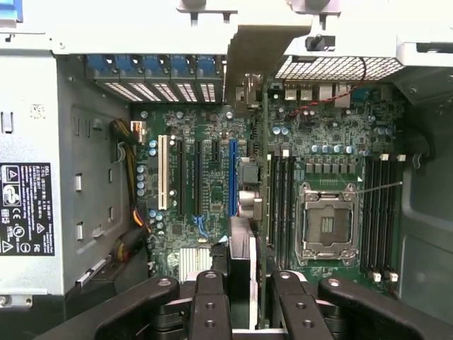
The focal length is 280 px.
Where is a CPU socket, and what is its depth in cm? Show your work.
Position in the image: (328, 214)
Edges: (325, 259), (327, 191)
Size in the image = √((327 − 325)² + (259 − 191)²) = 68 px
Actual size ≈ 8.3 cm
Distance = focal length × actual size ÷ size in the image = 280 × 8.3 ÷ 68 = 34.2 cm
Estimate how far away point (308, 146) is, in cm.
33.2
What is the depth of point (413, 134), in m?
0.32
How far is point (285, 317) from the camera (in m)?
0.08
